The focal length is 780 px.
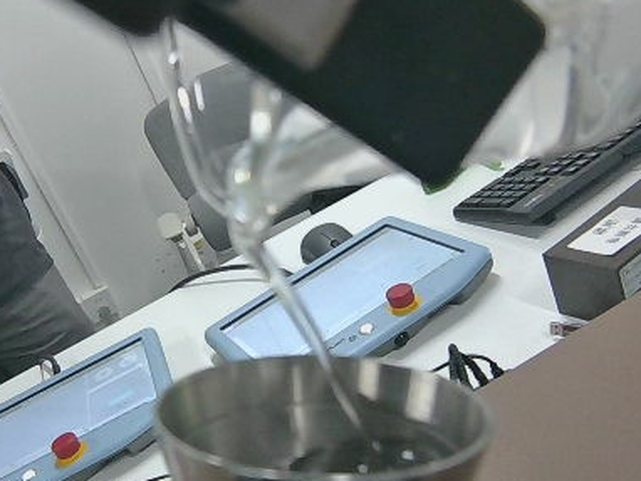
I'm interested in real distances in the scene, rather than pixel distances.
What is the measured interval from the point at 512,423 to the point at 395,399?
29.3cm

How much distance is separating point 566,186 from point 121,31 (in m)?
0.94

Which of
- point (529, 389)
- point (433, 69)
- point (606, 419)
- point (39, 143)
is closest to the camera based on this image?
point (433, 69)

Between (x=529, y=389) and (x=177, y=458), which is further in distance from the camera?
(x=529, y=389)

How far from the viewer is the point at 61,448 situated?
2.597 ft

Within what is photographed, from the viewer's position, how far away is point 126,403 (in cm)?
86.8

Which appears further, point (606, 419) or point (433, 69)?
point (606, 419)

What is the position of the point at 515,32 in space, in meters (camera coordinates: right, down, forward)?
(0.025, -0.027, 0.104)

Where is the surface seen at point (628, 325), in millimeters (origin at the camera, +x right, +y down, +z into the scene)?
(212, 60, 563)

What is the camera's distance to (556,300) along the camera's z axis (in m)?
0.78

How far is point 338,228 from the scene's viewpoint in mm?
1085

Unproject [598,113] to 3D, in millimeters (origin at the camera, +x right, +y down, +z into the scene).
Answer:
(54, -25, 159)

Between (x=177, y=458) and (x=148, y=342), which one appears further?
(x=148, y=342)

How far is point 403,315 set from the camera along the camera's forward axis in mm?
818

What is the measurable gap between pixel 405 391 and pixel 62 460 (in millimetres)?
648

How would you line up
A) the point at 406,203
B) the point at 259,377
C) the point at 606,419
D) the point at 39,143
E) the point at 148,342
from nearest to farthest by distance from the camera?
the point at 259,377, the point at 606,419, the point at 148,342, the point at 406,203, the point at 39,143

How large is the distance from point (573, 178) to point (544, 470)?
557 mm

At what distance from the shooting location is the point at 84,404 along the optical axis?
2.950 feet

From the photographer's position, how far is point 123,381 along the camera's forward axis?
35.98 inches

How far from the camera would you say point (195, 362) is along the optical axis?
0.95 m

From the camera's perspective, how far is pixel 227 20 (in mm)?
82

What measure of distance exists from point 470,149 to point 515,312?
71.6 cm

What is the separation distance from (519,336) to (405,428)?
56.0 cm
